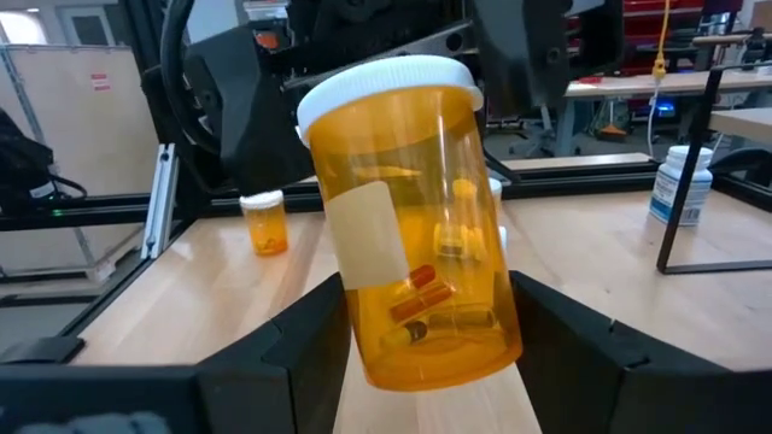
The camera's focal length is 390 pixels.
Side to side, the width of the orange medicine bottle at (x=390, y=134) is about 3.7 centimetres.
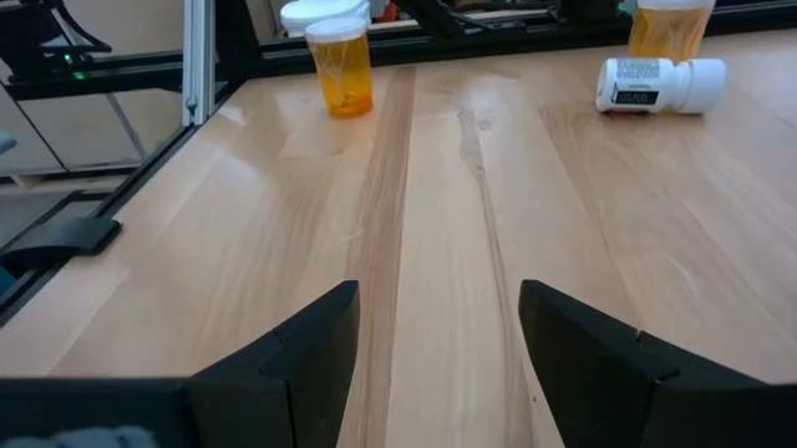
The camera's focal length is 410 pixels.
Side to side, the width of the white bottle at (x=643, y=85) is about 3.2 centimetres.
